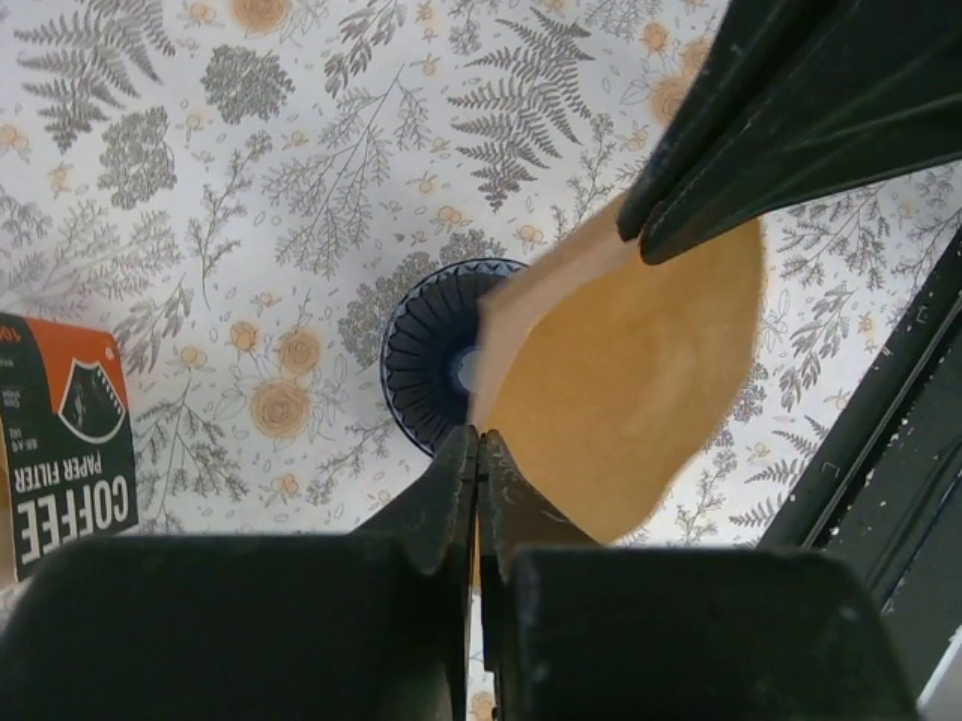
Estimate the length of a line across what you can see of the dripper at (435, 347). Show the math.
True size ≈ 8.1 cm
Edge pixels: (404, 433), (468, 260)
Apparent size = √((468 − 404)² + (433 − 260)²) = 184 px
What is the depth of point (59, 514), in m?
0.30
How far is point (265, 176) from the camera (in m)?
0.41
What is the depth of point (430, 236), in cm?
41.7
